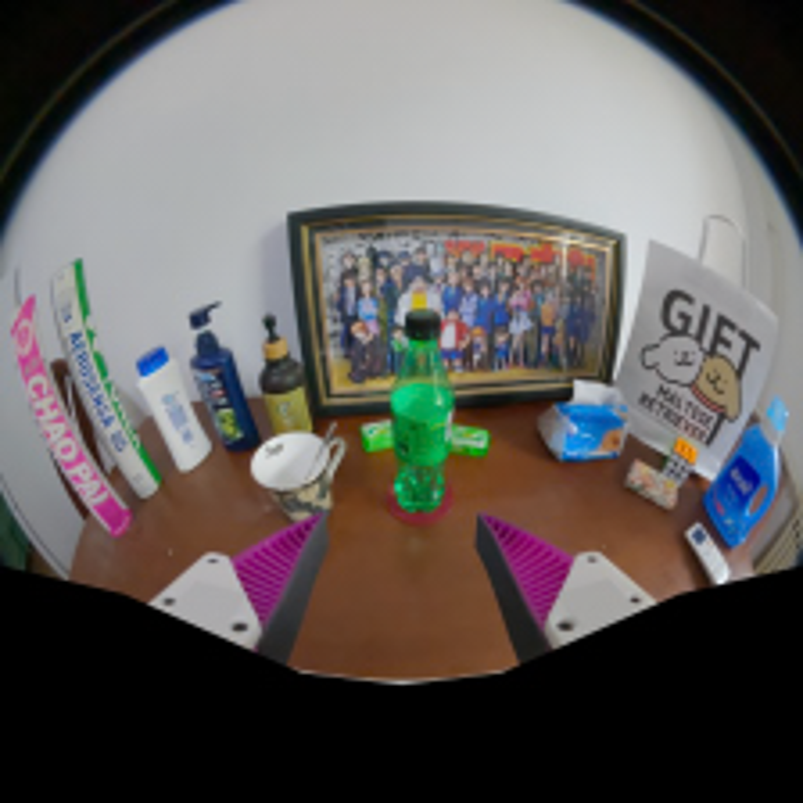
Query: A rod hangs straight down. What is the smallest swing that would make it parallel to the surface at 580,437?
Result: About 25 degrees.
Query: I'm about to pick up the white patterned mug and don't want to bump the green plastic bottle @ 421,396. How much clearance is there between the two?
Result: About 7.3 cm.
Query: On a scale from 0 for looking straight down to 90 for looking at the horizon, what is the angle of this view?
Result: About 55 degrees.
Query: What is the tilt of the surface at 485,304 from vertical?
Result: About 12 degrees.
